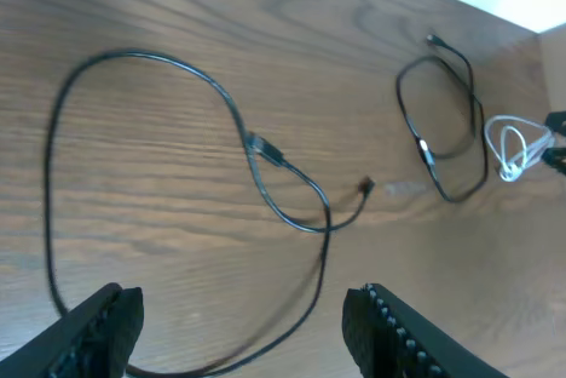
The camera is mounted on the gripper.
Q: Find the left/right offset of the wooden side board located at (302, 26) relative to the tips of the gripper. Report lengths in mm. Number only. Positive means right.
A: 65
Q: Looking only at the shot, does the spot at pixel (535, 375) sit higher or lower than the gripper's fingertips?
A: lower
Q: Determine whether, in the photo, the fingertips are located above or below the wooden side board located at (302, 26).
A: below
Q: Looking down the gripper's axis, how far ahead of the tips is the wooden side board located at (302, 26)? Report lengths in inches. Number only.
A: 15.7
